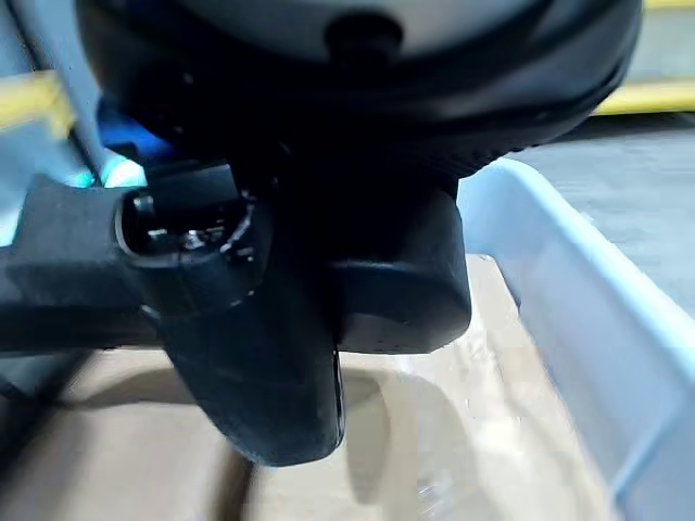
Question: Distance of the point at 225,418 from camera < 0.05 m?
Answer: nope

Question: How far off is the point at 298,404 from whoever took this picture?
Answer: about 0.074 m

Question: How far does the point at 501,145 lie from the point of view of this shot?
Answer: about 0.059 m

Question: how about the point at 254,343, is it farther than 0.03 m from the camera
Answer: yep

